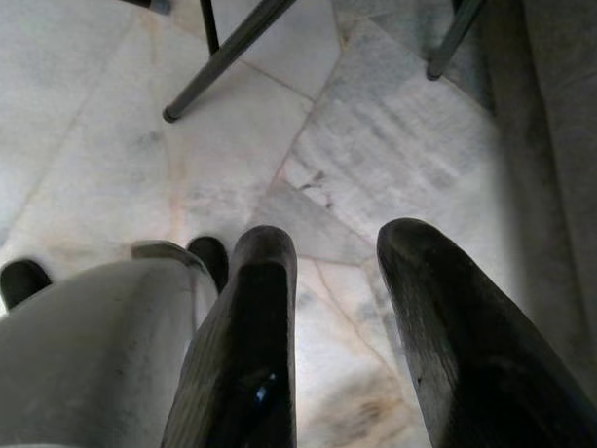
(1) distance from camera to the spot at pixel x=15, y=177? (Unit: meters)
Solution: 0.605
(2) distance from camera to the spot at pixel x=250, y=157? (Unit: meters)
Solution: 0.637
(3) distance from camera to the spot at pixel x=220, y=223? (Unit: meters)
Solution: 0.636
